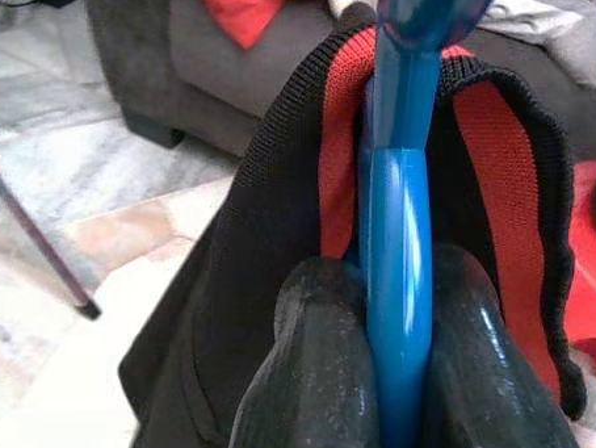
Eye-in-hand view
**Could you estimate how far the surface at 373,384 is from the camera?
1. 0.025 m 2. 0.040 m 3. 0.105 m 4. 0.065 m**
4

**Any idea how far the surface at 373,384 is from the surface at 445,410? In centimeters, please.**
1.0 cm

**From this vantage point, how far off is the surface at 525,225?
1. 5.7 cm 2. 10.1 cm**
2

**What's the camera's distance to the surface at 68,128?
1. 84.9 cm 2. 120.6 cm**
2

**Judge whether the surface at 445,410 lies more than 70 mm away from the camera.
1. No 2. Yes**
1

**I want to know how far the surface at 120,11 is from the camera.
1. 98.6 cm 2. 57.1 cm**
1

